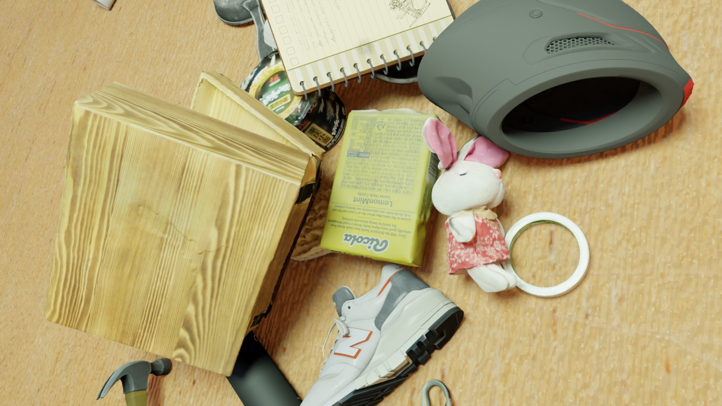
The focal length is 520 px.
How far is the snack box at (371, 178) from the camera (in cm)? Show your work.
Opposite edges: (400, 109), (371, 259)
Real size ≈ 18.3 cm
Size in pixels = √((400 - 371)² + (259 - 109)²) = 153 px
Depth = focal length × real size / size in pixels = 520 × 18.3 / 153 = 62.2 cm
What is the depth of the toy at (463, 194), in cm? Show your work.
Opposite edges: (429, 118), (512, 288)
Real size ≈ 21.1 cm
Size in pixels = √((512 - 429)² + (288 - 118)²) = 189 px
Depth = focal length × real size / size in pixels = 520 × 21.1 / 189 = 58.1 cm
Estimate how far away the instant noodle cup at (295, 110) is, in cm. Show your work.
Opposite edges: (254, 68), (342, 133)
Real size ≈ 15.8 cm
Size in pixels = √((342 - 254)² + (133 - 68)²) = 109 px
Depth = focal length × real size / size in pixels = 520 × 15.8 / 109 = 75.4 cm
